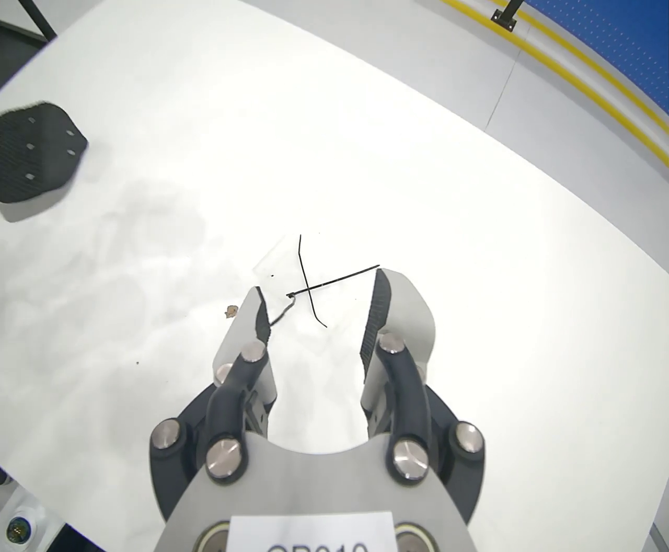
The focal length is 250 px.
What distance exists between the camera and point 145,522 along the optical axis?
0.204 m

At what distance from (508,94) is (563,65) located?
0.487 m

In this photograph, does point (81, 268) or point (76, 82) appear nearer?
point (81, 268)

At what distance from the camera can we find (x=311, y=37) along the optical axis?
1.055 feet

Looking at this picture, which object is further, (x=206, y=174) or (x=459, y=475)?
(x=206, y=174)

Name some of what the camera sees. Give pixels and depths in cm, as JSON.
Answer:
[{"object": "white table", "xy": [444, 172], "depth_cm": 30.2}]

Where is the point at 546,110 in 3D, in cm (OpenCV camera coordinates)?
(112.8, -86.8, 116.5)

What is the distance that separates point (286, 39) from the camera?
0.317 metres

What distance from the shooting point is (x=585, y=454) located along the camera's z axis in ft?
0.815

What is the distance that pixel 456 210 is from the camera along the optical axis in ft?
0.961

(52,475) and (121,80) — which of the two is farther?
(121,80)

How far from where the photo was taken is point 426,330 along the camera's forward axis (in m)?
0.093

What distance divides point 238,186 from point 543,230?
0.369 metres

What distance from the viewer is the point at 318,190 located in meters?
0.282

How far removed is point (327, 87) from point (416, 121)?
0.398 feet

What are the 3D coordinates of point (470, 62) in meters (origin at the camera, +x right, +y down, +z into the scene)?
(0.726, -1.088, 1.162)

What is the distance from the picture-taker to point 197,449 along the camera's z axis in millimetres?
71

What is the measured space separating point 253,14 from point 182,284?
1.261 feet
